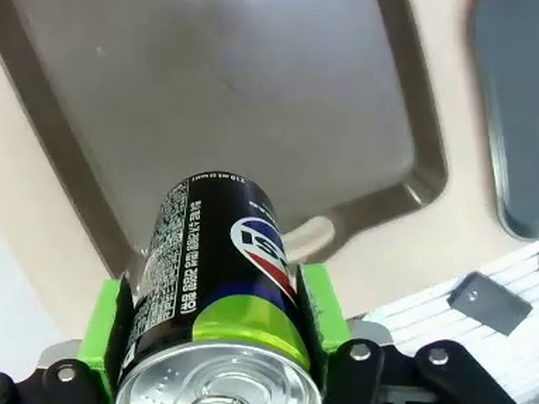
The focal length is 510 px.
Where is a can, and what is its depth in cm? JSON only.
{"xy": [218, 389], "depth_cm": 10.4}
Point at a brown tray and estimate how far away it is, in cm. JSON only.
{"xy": [218, 23], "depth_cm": 35.8}
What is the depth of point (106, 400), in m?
0.103
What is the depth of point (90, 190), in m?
0.406
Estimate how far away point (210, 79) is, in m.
0.374
